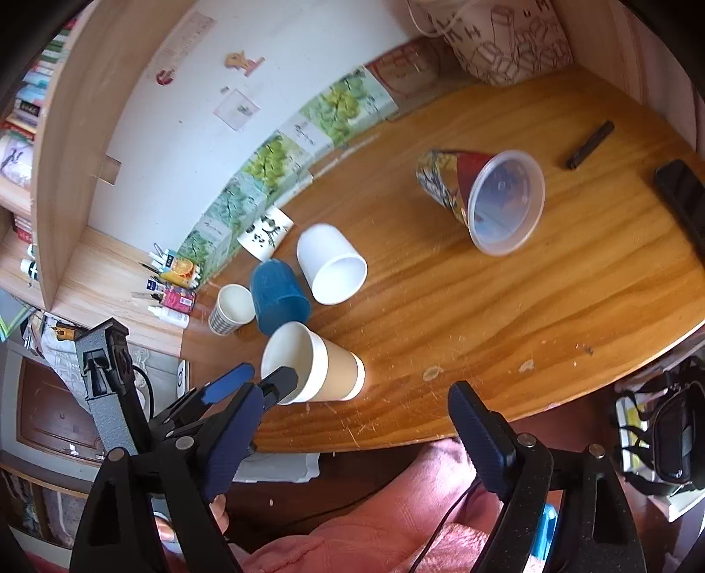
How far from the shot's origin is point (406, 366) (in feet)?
0.794

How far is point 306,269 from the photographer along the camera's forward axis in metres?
0.295

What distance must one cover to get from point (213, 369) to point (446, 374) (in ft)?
1.494

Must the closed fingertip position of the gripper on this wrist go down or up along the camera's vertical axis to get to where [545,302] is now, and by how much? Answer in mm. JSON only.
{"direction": "up", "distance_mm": 44}

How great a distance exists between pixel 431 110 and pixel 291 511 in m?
1.612

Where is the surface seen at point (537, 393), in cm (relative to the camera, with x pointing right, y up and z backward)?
(13.5, -6.2, -16.5)

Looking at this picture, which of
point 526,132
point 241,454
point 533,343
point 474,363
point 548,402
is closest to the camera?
point 241,454

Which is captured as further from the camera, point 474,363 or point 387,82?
point 387,82

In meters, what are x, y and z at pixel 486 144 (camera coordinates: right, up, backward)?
(0.158, 0.202, -0.258)

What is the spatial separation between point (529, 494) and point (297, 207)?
506 mm

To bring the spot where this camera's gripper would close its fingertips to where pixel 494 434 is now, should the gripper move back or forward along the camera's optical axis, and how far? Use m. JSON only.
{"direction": "back", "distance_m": 0.055}

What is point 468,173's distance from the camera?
0.173m

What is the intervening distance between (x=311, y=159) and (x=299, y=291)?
347 millimetres

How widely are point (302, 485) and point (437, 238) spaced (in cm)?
130.8

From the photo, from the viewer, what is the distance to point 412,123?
354 mm

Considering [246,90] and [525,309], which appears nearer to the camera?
[525,309]

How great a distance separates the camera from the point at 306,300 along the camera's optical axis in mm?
335

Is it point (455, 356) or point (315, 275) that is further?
point (315, 275)

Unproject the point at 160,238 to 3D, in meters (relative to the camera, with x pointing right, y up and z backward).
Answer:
(-0.571, 0.212, -0.620)

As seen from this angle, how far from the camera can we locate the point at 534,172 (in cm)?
16.4

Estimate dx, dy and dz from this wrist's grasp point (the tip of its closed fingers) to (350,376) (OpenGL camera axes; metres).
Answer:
(-0.007, -0.024, -0.116)

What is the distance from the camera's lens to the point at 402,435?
22.2 centimetres

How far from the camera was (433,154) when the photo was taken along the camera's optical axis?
0.224 metres

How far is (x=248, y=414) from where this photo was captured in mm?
96

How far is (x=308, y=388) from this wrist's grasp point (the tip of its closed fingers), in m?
0.088

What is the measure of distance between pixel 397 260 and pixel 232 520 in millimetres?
2024

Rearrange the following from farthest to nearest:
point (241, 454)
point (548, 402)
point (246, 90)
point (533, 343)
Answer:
point (246, 90) > point (533, 343) > point (548, 402) > point (241, 454)
